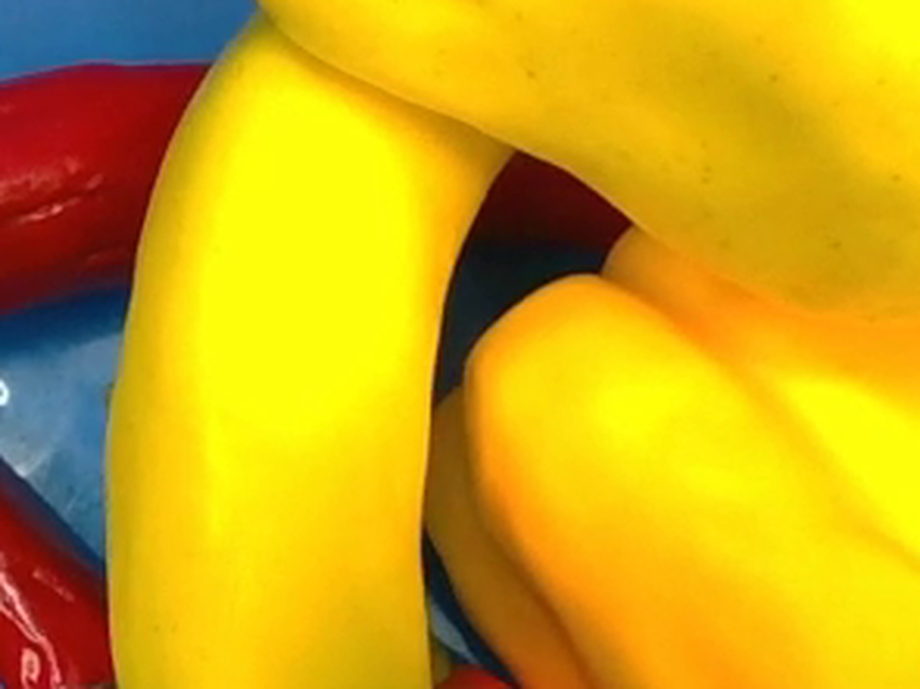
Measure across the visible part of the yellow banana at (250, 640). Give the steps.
Actual span ~ 3.1 cm
Edge pixels: (112, 634), (433, 648)
Span in pixels = sqrt((433 - 112)**2 + (648 - 634)**2) = 321 px
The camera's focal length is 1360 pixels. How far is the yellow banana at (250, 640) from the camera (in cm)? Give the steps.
Depth = focal length * actual span / span in pixels = 1360 * 3.1 / 321 = 13.1 cm
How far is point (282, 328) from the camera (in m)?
0.125
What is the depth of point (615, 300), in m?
0.149
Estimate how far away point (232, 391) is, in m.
0.125
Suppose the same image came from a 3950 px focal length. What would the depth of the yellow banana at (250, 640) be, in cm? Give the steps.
Depth = focal length * actual span / span in pixels = 3950 * 3.1 / 321 = 38.1 cm
